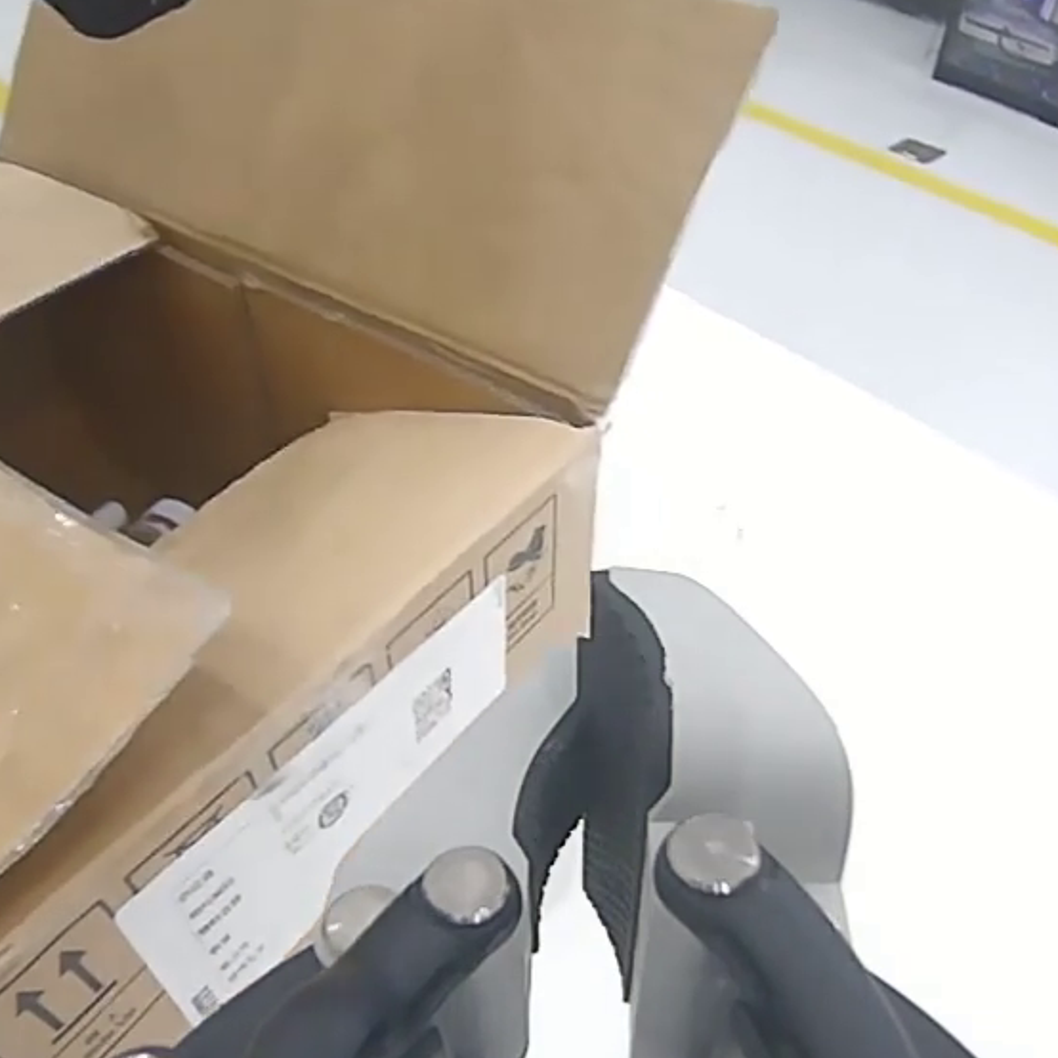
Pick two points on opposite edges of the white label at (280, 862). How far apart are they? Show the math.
True span ≈ 12.2 cm
Endpoints: (154, 975), (505, 662)
Span in pixels = √((505 - 154)² + (975 - 662)²) = 470 px
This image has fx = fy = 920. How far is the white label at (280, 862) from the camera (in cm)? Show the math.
Distance from the camera = focal length · true span / span in pixels = 920 · 12.2 / 470 = 23.9 cm
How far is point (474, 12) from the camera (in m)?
0.258
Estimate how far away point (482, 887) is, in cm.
8.4
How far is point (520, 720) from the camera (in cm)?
10.9
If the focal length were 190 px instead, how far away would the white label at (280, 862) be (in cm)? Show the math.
Distance from the camera = focal length · true span / span in pixels = 190 · 12.2 / 470 = 4.9 cm
